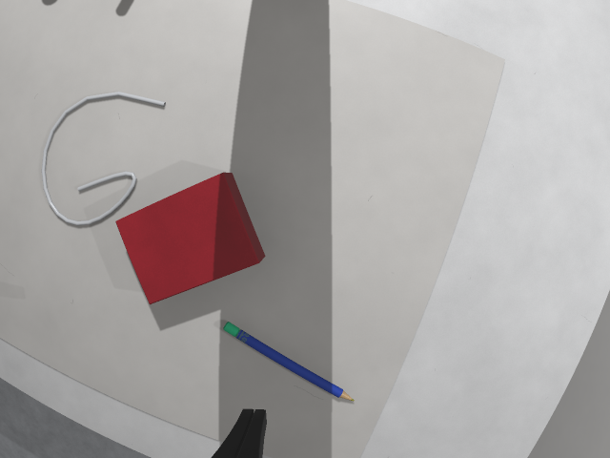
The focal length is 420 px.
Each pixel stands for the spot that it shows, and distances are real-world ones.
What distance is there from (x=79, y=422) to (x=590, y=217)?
0.479 meters

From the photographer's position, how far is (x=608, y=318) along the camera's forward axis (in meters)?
0.469

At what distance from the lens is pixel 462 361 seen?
29.6cm

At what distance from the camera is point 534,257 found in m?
0.284

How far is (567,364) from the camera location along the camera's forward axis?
292 millimetres

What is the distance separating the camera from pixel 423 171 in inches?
11.02

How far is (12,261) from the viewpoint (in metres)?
0.308

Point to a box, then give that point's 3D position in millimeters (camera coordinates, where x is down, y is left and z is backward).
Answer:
(191, 238), at (6, 74, -267)

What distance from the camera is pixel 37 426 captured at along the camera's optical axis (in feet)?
4.186

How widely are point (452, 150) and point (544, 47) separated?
11.8 centimetres

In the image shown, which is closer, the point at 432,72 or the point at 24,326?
the point at 432,72

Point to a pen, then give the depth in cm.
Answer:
(285, 362), 29.4 cm

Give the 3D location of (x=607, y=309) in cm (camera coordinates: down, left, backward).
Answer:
(11.5, -42.7, -47.7)

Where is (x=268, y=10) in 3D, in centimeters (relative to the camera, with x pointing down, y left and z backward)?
(-15.6, 2.7, -27.3)

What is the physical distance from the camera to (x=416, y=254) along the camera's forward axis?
0.287 m

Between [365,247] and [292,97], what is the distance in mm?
116

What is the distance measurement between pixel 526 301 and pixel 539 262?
0.032 m
